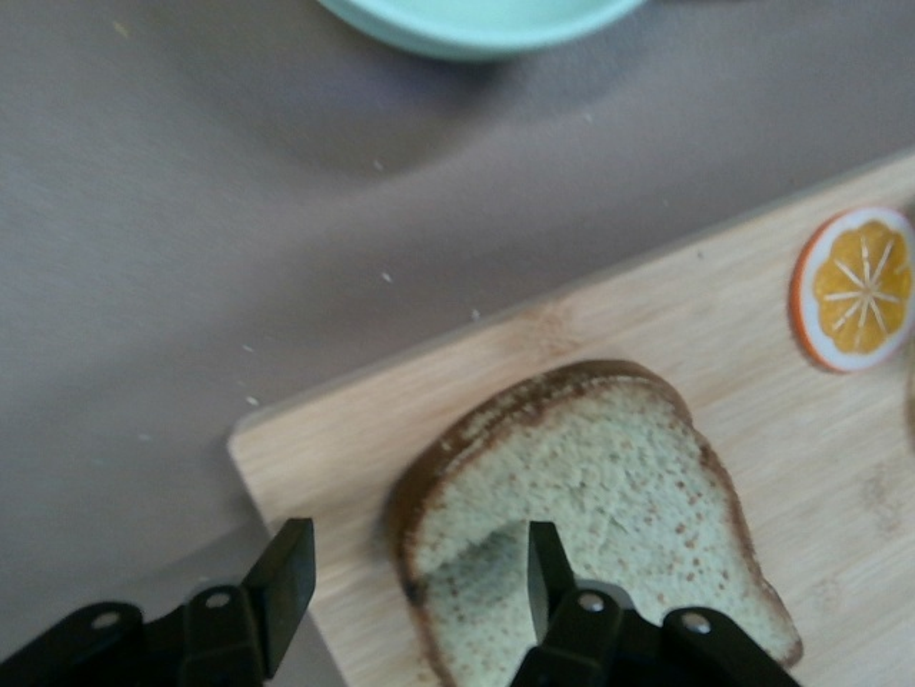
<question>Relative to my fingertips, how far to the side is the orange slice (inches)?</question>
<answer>5.9 inches right</answer>
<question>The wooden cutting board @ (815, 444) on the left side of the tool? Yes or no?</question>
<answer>No</answer>
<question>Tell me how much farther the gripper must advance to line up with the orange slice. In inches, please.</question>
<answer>1.5 inches</answer>
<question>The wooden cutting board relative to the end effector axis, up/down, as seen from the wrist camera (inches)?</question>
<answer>0.7 inches up</answer>
